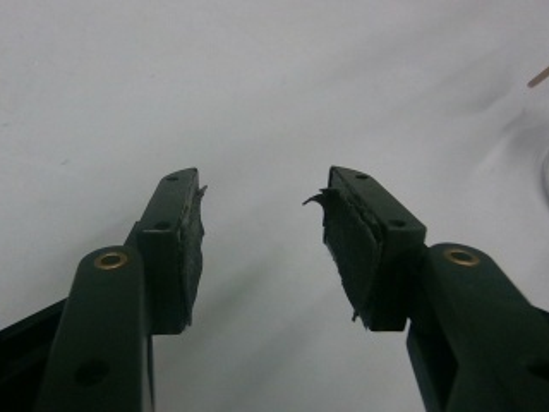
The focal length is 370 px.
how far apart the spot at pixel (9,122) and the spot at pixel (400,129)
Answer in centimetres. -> approx. 17.9 centimetres
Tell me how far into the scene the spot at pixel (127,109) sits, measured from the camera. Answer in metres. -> approx. 0.161 metres
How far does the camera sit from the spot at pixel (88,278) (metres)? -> approx. 0.066 metres
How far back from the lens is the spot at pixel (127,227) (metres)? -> approx. 0.135 metres
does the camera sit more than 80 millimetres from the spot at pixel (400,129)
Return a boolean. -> true
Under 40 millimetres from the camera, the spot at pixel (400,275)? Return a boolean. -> false
